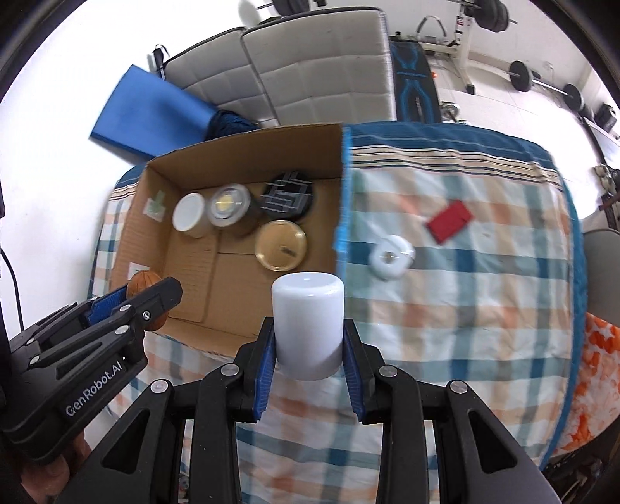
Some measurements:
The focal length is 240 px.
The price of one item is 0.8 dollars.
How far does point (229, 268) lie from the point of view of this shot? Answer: 13.1 inches
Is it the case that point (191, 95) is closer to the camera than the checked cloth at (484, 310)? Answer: nope
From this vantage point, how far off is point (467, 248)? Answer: 10.0 inches
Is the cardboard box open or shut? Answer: It is open.
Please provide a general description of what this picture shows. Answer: A black robotic gripper holds a white object above a bed with a checked cover, on which an open cardboard box containing several round items has been placed.
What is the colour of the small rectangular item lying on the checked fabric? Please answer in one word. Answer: Red
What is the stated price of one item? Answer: The stated price of one item is 0.8 dollars.
